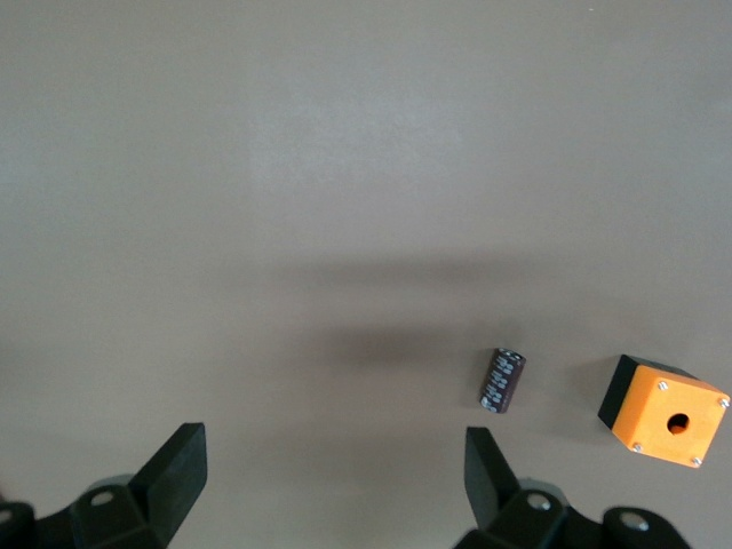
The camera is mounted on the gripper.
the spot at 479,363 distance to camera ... 472 millimeters.
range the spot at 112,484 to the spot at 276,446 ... 411 millimeters.
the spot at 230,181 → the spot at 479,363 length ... 320 millimeters.
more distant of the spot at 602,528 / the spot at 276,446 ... The spot at 276,446.
